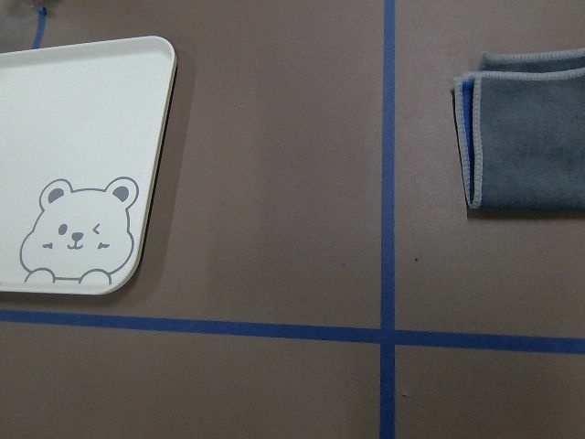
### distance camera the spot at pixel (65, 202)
Approx. 15.7 inches

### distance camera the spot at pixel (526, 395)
Approx. 10.7 inches

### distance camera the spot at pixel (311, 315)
Approx. 12.5 inches

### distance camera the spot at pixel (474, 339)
Approx. 11.4 inches

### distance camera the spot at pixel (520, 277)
Approx. 11.6 inches

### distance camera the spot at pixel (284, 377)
Approx. 12.0 inches

